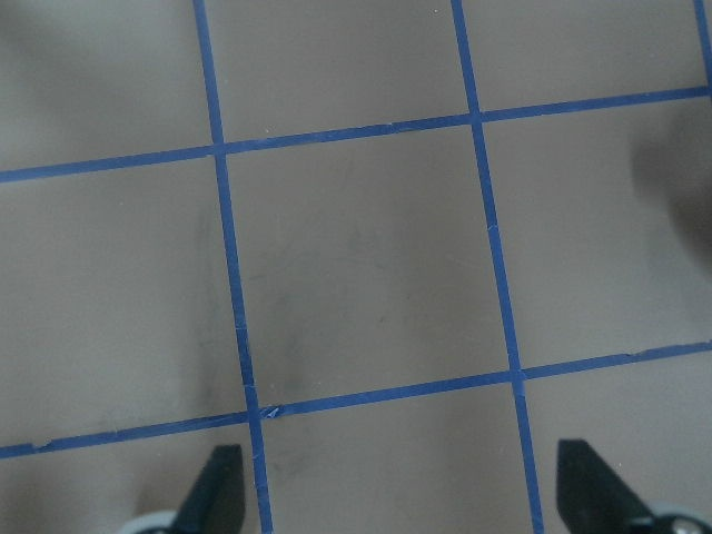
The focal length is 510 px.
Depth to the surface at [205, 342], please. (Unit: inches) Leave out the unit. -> 17.7
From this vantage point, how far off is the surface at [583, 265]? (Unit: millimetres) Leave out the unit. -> 472
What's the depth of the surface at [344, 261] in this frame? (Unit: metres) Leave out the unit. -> 0.460
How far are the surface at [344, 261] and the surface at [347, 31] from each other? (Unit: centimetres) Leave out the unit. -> 21.2
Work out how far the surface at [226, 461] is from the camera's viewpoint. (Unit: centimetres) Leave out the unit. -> 13.3
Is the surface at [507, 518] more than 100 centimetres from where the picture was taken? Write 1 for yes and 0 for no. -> 0
